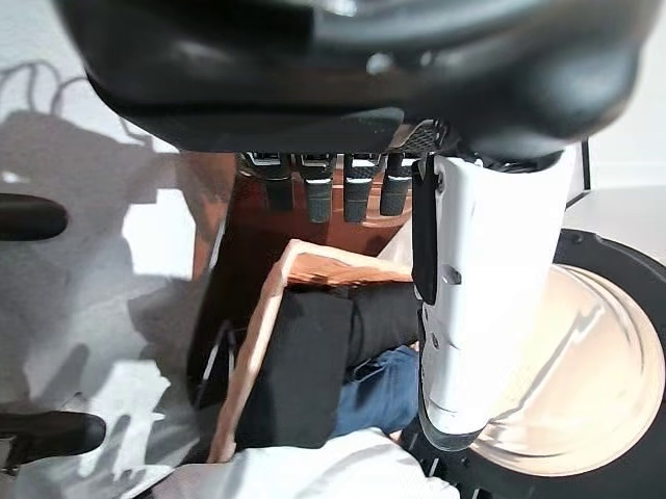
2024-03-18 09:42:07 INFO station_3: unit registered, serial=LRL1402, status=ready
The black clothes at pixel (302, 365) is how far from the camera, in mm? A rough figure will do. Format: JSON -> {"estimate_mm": 310}
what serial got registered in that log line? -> the registered serial is LRL1402.
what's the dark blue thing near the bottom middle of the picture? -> it looks like a piece of folded dark blue fabric.
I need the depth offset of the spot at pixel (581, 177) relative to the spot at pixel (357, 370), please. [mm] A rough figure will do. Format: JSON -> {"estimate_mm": 1247}
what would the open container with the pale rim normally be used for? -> holding or storing things
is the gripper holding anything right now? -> nothing that can be seen
